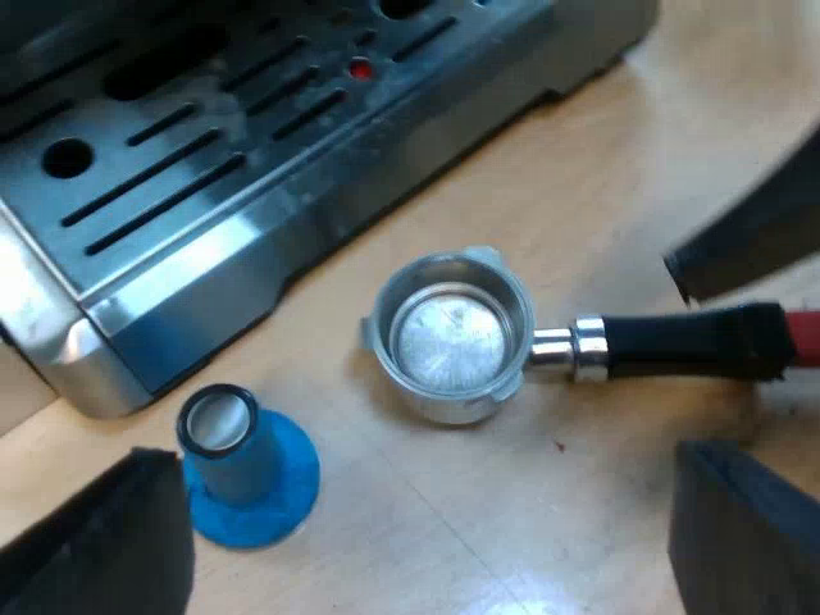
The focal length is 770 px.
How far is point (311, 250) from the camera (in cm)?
30.3
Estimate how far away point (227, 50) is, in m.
0.31
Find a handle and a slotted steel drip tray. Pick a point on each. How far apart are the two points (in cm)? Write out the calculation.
Handle: at (741, 342), depth ≈ 29.4 cm
Slotted steel drip tray: at (195, 147), depth ≈ 29.2 cm
Offset in the image plane ≈ 21.7 cm
Depth offset = 29.4 − 29.2 = 0.2 cm
Distance = √(offset in the image plane² + depth offset²) = √(21.7² + 0.2²) = 21.7 cm
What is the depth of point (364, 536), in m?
0.28
